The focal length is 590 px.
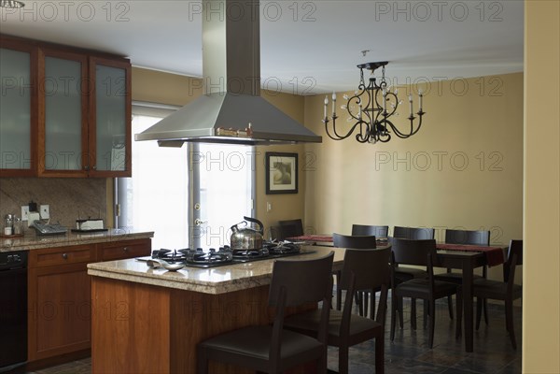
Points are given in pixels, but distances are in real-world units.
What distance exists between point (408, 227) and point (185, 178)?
2.52 m

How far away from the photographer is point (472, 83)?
22.0 ft

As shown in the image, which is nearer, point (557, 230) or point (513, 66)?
point (557, 230)

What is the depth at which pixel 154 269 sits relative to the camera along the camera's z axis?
9.99 ft

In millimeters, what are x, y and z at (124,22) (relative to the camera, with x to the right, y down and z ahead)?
(-1145, -1207, 4379)

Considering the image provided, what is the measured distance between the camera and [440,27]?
4.54 m

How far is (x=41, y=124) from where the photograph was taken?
4.79 meters

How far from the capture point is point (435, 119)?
275 inches

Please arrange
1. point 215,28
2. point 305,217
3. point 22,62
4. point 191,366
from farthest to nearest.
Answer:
point 305,217 > point 22,62 > point 215,28 > point 191,366

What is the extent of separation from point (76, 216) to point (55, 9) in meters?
1.99

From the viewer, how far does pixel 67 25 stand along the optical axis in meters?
4.45

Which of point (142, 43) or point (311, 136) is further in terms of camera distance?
point (142, 43)

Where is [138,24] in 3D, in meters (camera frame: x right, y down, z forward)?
(-1.05, -1.21, 4.43)

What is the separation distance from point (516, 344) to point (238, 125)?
125 inches

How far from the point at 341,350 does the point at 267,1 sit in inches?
88.4

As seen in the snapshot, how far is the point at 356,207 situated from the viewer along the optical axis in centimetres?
769

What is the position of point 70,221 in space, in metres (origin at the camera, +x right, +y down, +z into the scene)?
(-1.87, 0.30, 5.30)

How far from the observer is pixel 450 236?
237 inches

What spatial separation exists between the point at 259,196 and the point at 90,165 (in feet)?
8.85

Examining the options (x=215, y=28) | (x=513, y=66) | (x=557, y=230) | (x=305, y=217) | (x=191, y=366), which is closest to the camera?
(x=557, y=230)

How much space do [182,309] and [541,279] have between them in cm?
183

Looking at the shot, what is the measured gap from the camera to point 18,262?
13.9ft

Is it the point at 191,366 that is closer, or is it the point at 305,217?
the point at 191,366
